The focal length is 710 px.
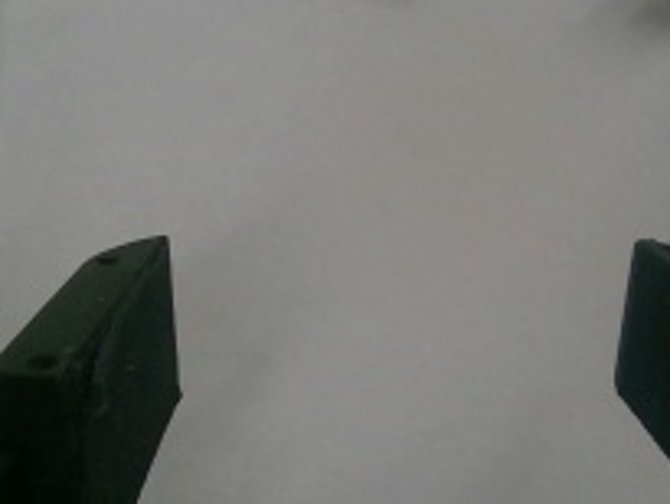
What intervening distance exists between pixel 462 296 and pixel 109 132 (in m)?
0.105

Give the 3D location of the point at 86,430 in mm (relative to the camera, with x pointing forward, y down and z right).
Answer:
(71, 18, -25)

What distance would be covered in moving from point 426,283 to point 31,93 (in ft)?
0.375

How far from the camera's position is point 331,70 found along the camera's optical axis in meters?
0.224

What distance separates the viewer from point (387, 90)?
23.0 cm

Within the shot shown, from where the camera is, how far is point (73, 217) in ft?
0.544

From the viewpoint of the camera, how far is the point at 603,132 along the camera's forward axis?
0.875 ft

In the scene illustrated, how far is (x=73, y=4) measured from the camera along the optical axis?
0.196 meters

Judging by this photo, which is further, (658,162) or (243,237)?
(658,162)

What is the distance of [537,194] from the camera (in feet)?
0.772

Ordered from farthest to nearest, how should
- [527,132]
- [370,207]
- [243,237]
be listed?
1. [527,132]
2. [370,207]
3. [243,237]

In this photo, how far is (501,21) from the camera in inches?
10.80

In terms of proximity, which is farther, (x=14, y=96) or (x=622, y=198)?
(x=622, y=198)

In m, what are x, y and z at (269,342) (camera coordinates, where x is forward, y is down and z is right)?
(0.171, 0.022, -0.016)

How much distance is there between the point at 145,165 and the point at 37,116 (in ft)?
0.093

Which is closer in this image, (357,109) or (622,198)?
(357,109)

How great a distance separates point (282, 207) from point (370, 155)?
37 mm

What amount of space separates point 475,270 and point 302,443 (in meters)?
0.078

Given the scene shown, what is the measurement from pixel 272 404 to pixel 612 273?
0.129 meters

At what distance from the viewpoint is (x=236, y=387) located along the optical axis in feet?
0.531

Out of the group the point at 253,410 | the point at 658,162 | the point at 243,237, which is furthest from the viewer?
the point at 658,162

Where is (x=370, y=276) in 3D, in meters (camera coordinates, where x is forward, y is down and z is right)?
(0.192, 0.007, 0.010)

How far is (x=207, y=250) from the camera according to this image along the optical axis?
17.6 cm
